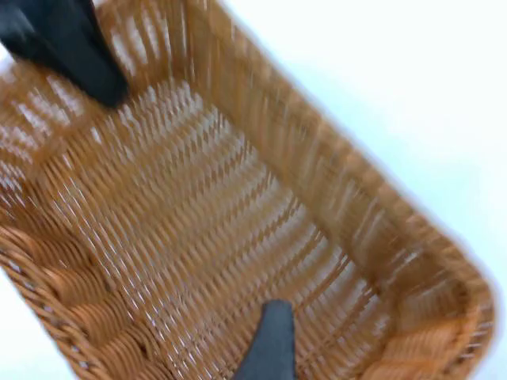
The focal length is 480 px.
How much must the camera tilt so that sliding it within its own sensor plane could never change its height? 21°.
